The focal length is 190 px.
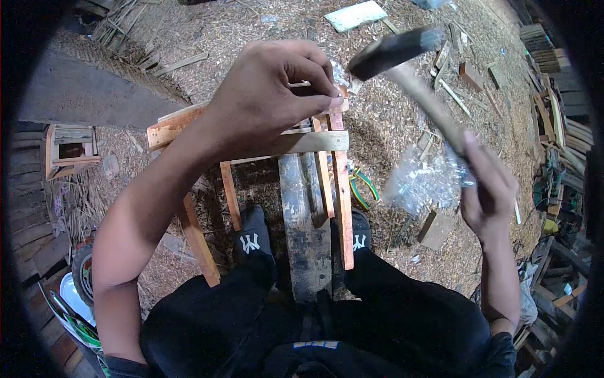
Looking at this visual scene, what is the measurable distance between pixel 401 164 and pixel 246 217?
475 mm

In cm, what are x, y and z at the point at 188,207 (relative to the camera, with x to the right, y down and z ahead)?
(-15.5, 1.7, 22.4)

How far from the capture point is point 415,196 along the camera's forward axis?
1.714ft

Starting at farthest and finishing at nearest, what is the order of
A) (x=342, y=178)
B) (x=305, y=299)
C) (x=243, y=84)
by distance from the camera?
1. (x=305, y=299)
2. (x=342, y=178)
3. (x=243, y=84)

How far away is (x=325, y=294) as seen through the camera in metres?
0.510

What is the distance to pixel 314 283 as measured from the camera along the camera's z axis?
1.666 feet

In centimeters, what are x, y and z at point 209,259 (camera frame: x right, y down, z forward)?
(-13.9, 9.4, 24.5)

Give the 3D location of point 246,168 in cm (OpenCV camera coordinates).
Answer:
(-16.0, -7.1, 50.7)

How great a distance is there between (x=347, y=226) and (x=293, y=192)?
0.228 metres

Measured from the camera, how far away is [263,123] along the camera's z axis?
138mm

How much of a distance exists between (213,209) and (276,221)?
0.190 metres

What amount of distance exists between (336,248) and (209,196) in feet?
1.315

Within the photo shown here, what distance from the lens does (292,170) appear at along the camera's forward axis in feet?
1.458

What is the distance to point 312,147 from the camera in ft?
0.669

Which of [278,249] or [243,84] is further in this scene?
[278,249]

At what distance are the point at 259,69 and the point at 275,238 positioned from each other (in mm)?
479

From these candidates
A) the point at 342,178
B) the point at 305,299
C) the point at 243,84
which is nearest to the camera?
the point at 243,84

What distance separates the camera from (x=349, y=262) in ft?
0.885

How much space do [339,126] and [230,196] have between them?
305mm

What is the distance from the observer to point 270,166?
51.3 cm

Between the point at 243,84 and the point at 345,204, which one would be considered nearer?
the point at 243,84

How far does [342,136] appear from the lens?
0.661 ft
